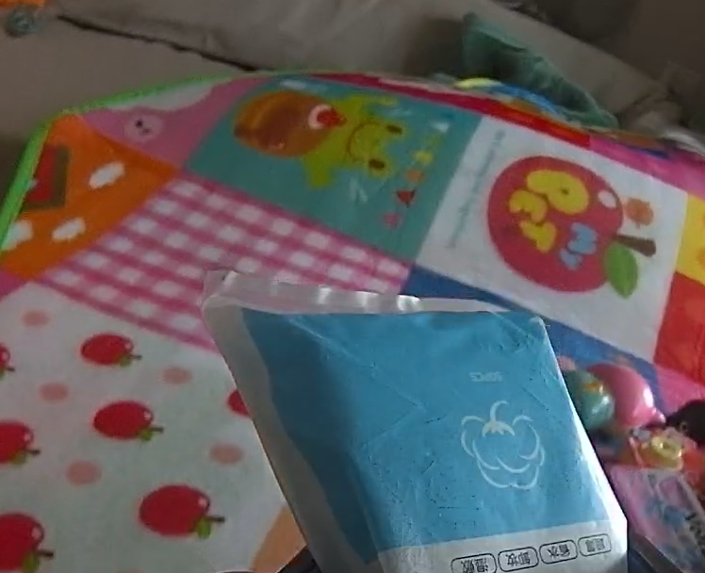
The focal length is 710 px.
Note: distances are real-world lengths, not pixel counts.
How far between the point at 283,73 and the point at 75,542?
51.6cm

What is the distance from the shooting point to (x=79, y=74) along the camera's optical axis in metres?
0.98

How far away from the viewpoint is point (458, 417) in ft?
0.38

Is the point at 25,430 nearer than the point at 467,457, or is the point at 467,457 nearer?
the point at 467,457

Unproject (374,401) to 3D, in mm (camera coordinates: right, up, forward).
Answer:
(3, -18, 111)

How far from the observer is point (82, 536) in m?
0.23

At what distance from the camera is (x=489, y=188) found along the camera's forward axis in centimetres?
56.8

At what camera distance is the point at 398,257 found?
0.53 m

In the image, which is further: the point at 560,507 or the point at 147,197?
the point at 147,197

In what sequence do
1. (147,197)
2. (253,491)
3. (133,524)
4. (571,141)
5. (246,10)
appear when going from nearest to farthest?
(133,524)
(253,491)
(147,197)
(571,141)
(246,10)

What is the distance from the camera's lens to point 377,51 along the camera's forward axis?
46.70 inches

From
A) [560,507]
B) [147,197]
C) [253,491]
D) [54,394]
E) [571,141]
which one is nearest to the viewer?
[560,507]

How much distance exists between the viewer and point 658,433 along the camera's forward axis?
361 millimetres

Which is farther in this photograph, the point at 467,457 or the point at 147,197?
the point at 147,197

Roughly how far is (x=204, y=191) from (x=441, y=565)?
46.6cm

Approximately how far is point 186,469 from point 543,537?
0.20 m

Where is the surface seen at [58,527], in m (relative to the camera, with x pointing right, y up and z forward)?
(-0.112, -0.084, 0.235)

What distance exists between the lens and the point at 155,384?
13.19 inches

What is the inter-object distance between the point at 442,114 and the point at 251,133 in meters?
0.17

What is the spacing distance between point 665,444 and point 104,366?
0.29 metres

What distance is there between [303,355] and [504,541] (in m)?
0.04

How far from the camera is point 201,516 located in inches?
10.11

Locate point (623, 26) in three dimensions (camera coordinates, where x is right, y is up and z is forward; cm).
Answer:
(50.9, 52.8, 125.4)
